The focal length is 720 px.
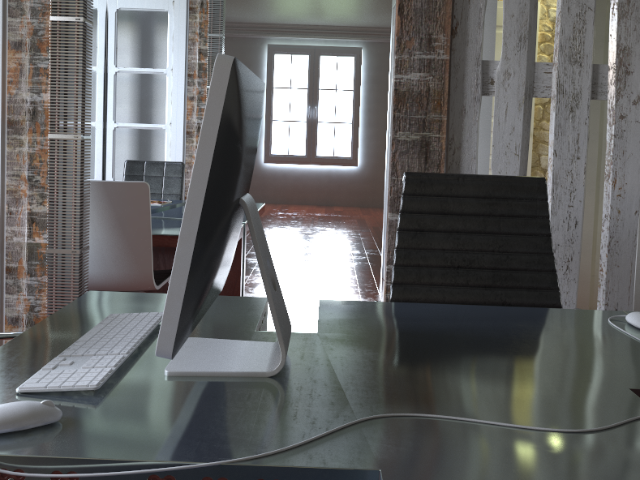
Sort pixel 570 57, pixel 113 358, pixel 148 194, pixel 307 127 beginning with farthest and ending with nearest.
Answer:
1. pixel 307 127
2. pixel 148 194
3. pixel 570 57
4. pixel 113 358

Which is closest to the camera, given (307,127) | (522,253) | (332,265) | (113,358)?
(113,358)

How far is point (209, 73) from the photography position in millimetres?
5504

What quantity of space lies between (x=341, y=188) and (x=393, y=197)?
9808mm

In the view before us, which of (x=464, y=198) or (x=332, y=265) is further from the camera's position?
(x=332, y=265)

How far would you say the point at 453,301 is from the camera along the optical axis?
2039 millimetres

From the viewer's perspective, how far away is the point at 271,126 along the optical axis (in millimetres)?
11907

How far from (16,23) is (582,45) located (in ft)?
6.28

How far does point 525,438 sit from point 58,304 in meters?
1.95

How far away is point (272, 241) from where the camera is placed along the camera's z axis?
25.5 ft

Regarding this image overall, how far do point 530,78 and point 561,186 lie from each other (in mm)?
377

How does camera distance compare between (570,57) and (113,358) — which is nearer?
(113,358)

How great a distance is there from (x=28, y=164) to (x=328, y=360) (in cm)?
166

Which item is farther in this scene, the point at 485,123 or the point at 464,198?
the point at 485,123

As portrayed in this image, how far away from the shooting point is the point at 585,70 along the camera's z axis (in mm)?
2355

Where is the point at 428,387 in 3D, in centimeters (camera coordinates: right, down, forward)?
(17, 23, 113)

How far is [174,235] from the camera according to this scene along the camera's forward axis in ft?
10.6

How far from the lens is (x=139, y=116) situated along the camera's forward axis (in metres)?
5.89

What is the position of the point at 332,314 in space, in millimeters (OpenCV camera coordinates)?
(26, 159, 1566)

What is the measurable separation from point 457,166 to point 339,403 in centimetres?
150

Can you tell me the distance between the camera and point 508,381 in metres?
1.17

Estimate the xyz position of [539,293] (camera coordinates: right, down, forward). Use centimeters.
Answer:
(62, 15, 205)

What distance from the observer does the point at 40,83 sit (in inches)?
95.7
